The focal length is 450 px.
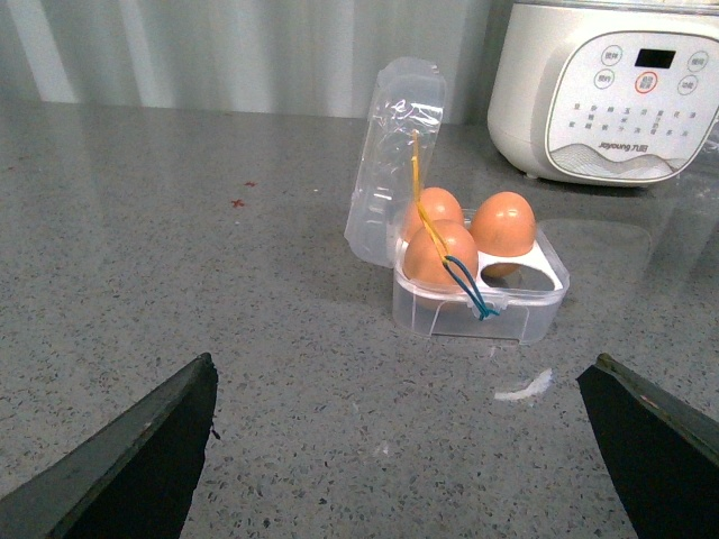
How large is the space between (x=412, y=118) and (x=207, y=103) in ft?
1.991

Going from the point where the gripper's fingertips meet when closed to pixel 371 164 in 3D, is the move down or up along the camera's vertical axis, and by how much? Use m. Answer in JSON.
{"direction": "up", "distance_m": 0.076}

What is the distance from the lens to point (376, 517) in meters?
0.171

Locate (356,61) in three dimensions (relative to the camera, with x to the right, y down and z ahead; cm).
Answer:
(-0.3, -32.2, 66.7)

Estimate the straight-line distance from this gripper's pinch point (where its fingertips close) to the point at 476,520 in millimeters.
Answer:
107

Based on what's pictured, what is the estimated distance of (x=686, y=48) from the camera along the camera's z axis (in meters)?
0.384

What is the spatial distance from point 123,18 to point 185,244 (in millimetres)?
507

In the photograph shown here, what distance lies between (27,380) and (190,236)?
6.27 inches

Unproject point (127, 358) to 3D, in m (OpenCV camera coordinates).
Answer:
(-0.122, 0.043, 0.235)

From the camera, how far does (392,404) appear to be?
218 millimetres

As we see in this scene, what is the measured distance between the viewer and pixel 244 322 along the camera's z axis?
0.265 m

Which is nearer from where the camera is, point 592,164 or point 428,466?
point 428,466

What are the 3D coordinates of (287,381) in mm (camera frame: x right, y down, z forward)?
(-36, 53, 228)

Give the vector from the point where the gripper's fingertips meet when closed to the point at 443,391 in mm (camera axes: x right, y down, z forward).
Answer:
(34, 37, 125)

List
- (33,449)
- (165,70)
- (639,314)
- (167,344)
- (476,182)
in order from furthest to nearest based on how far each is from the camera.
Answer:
(165,70), (476,182), (639,314), (167,344), (33,449)

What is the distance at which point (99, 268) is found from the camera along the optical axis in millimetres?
306

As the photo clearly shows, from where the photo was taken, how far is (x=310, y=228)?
0.371 metres

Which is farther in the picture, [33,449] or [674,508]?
[33,449]

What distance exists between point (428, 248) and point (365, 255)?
0.035 m

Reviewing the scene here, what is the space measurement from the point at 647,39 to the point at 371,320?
352mm

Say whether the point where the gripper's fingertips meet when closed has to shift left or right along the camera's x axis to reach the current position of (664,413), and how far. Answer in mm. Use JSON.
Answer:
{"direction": "right", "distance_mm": 45}

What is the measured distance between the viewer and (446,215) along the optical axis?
0.278 meters

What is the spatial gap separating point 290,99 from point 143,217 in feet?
1.318

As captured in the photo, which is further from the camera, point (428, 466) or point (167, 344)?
point (167, 344)

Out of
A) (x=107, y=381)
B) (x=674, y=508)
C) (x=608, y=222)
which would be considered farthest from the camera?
(x=608, y=222)

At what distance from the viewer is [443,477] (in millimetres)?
186

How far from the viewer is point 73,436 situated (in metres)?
0.194
